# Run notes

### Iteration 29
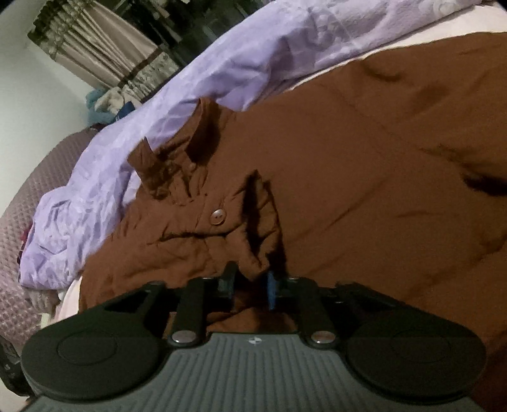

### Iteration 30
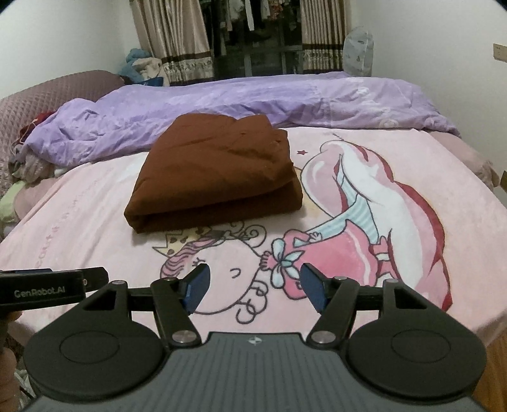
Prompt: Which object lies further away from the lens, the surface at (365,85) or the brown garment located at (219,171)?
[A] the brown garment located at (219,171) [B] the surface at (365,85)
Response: B

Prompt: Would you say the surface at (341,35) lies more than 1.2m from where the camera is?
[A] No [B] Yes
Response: B

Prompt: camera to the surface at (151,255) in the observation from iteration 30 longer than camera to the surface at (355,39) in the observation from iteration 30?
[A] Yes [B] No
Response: B

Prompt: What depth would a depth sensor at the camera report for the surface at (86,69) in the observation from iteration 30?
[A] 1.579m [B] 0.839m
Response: A

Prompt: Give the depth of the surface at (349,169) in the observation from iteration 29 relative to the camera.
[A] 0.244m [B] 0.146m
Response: B

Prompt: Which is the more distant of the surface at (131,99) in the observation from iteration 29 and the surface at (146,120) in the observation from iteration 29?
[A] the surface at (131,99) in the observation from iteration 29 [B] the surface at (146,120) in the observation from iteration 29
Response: A

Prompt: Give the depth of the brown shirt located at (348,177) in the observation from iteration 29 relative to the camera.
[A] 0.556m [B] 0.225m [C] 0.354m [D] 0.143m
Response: D

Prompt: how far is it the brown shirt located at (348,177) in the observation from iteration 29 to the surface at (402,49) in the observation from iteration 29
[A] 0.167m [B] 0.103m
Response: A

